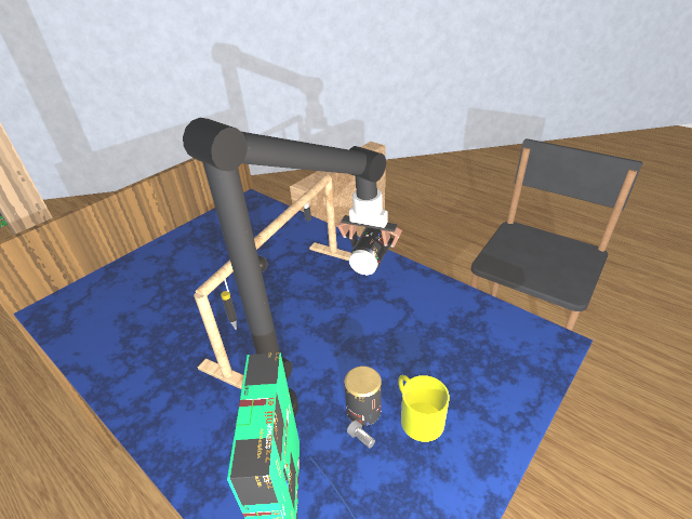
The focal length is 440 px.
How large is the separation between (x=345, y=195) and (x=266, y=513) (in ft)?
4.77

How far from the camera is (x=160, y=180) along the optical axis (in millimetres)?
1430

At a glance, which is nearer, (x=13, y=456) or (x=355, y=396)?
(x=355, y=396)

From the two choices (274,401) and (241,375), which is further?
(241,375)

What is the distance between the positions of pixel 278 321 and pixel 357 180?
1.602 ft

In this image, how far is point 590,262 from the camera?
1745 millimetres

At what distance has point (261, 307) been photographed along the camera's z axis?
0.74m

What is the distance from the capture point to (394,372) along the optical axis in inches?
40.24

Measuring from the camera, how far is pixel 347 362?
105.0 centimetres

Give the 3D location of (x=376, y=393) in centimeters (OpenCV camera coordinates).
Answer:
(6.1, 26.3, 86.3)

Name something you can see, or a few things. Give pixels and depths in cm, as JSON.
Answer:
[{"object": "box", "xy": [265, 442], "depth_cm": 59.5}, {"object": "bolt", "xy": [360, 434], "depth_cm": 88.1}, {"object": "jar", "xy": [368, 252], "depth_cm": 94.6}, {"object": "can", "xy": [363, 395], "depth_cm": 85.3}]

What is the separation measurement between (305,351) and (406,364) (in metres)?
0.25

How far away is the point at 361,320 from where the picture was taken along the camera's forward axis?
3.793 feet

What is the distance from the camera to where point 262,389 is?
66.2cm

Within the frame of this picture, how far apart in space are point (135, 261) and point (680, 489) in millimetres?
1982

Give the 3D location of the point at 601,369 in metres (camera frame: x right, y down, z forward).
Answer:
(1.106, 0.474, 1.892)

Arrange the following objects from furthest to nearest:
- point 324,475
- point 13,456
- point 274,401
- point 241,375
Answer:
point 13,456
point 241,375
point 324,475
point 274,401

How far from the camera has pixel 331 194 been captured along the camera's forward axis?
1244mm
